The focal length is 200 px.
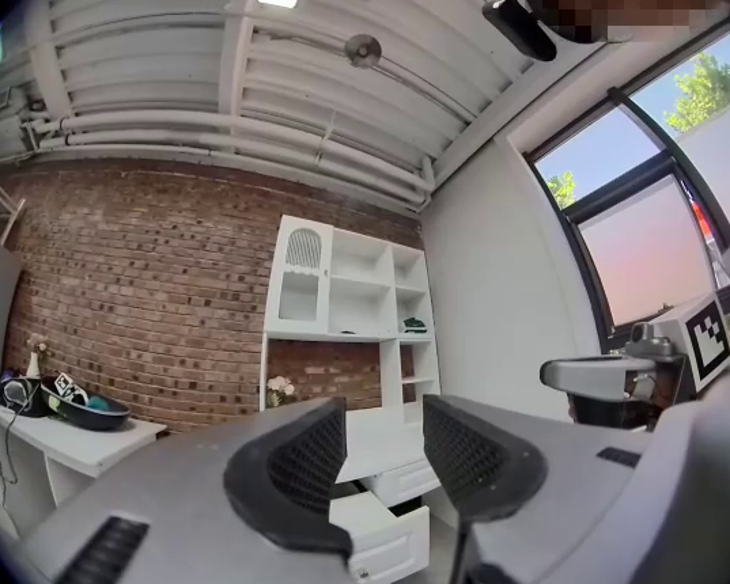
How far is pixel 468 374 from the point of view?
4.490ft

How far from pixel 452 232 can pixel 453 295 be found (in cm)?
59.8

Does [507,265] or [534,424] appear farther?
[507,265]

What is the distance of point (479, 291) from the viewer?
1.414 meters

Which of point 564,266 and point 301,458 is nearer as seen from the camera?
point 301,458

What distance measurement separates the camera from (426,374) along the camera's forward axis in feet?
4.412

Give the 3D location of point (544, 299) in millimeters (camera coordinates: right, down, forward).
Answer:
(1063, 49, 961)

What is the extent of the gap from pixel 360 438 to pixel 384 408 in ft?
1.204

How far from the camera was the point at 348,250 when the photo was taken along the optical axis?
1536 mm

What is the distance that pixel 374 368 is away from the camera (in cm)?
143.1

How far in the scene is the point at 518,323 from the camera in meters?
1.093

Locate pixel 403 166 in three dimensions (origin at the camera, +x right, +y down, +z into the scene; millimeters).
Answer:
(390, -1365, 1982)

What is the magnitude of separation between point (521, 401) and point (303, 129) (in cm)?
269.9

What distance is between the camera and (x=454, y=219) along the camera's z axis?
1.746m

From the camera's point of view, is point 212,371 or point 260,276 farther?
point 260,276

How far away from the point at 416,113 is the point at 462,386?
233.8 centimetres

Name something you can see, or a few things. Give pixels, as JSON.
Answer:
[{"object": "drawer", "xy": [388, 542]}]

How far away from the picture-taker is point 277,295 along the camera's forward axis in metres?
1.007
